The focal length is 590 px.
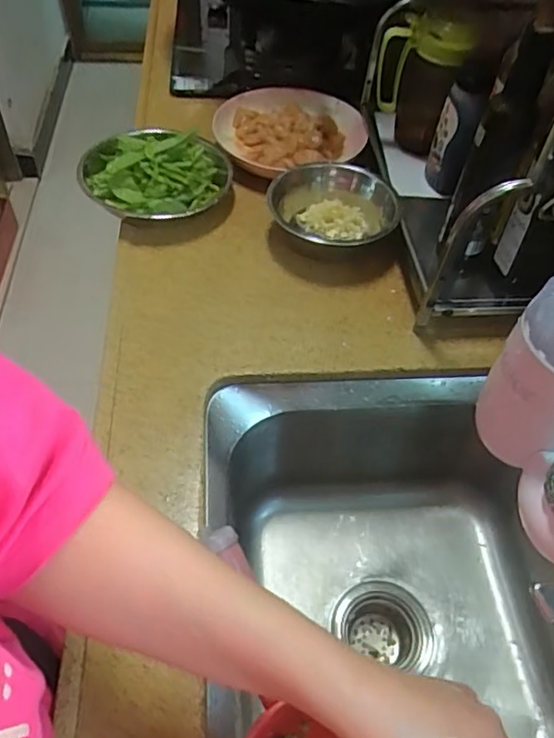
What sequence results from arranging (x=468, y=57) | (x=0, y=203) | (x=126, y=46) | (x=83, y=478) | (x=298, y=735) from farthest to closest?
(x=126, y=46)
(x=0, y=203)
(x=468, y=57)
(x=298, y=735)
(x=83, y=478)

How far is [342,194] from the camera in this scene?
72.9 cm

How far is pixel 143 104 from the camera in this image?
3.116 feet

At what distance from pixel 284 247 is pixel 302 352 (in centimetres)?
15.3

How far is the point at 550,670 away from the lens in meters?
0.615

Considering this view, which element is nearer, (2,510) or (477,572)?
(2,510)

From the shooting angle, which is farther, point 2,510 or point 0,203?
point 0,203

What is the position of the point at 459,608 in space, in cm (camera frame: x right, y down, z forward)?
(19.9, 26.1, 64.0)

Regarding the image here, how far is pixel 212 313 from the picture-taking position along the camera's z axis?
0.625 meters

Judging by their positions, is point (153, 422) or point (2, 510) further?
point (153, 422)

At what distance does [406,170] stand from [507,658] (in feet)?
1.927

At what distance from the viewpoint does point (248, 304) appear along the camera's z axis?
63.3 centimetres

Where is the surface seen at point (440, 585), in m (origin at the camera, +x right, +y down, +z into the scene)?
(0.182, 0.240, 0.653)

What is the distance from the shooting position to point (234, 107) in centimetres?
83.1

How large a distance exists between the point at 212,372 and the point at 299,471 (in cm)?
18.5

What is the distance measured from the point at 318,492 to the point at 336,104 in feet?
1.761

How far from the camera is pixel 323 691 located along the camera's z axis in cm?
27.0

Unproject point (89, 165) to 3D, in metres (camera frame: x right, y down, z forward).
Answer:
(-0.231, -0.251, 0.723)

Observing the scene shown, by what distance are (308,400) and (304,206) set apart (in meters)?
0.273

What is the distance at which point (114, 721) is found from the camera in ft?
1.279

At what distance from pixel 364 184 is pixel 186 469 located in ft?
1.353

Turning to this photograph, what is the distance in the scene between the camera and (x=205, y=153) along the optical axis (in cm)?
75.9

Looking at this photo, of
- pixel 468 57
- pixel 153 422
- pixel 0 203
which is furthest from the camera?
pixel 0 203
